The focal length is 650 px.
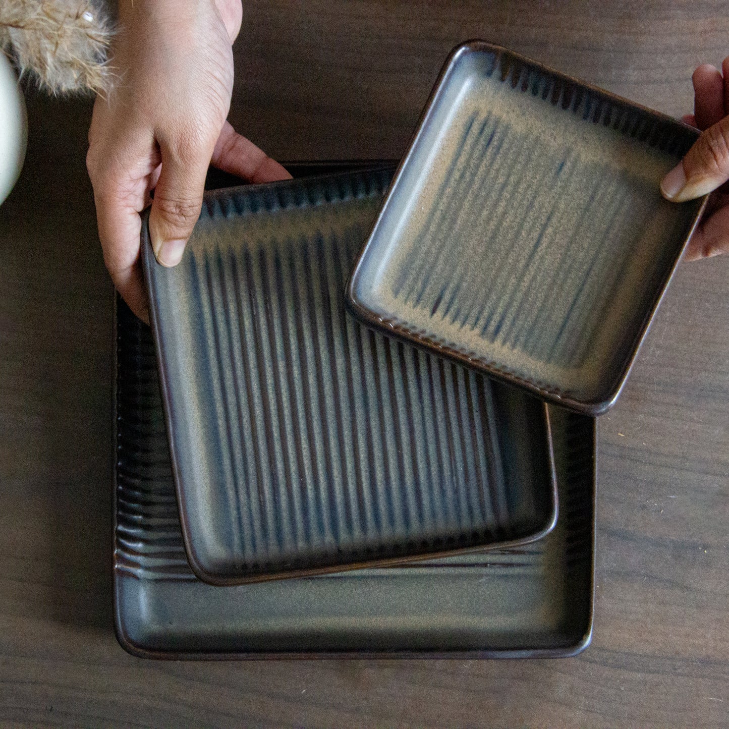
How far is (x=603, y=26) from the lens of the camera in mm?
562

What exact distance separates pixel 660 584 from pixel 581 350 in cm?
24

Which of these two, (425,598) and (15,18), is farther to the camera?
(425,598)

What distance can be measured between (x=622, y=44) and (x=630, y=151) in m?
0.13

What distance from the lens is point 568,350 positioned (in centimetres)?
49

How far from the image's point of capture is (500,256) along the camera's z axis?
49 centimetres

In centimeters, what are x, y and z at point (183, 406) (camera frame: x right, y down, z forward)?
(-14, 3, 51)

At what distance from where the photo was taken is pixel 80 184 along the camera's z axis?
57 cm

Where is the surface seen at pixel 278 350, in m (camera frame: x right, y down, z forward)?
(-0.07, -0.01, 0.52)

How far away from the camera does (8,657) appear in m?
0.58

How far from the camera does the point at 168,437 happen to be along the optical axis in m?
0.49

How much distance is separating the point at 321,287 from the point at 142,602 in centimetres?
30

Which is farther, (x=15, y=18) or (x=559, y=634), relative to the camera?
(x=559, y=634)

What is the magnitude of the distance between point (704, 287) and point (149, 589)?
536mm

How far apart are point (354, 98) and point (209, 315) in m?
0.23

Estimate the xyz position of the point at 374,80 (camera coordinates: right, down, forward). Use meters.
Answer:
(0.01, -0.25, 0.57)

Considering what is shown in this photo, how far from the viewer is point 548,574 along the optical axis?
54 cm

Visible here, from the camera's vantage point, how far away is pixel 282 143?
0.57m

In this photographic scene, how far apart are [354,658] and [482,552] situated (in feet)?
0.44

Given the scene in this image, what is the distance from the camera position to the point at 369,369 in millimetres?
523

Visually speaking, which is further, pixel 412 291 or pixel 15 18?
pixel 412 291
